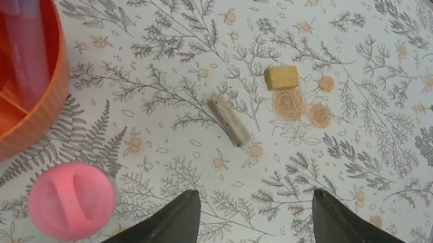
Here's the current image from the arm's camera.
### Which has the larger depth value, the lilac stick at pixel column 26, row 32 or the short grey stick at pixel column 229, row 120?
The short grey stick is deeper.

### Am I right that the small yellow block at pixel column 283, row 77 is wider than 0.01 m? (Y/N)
Y

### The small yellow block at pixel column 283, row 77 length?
Somewhere around 0.036 m.

